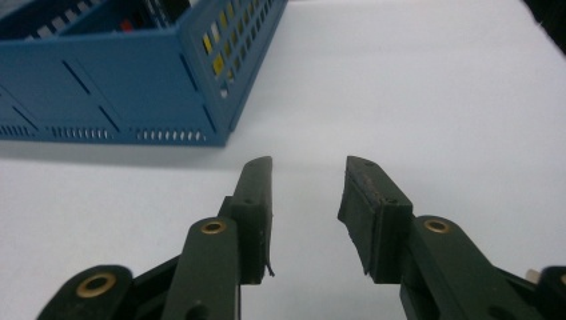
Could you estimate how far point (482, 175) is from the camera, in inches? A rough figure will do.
7 in

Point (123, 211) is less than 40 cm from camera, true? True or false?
True

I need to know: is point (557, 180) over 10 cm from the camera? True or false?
True

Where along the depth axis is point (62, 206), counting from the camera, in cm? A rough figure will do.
21 cm

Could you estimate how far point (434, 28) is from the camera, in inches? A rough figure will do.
11 in

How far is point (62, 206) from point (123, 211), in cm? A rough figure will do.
5 cm

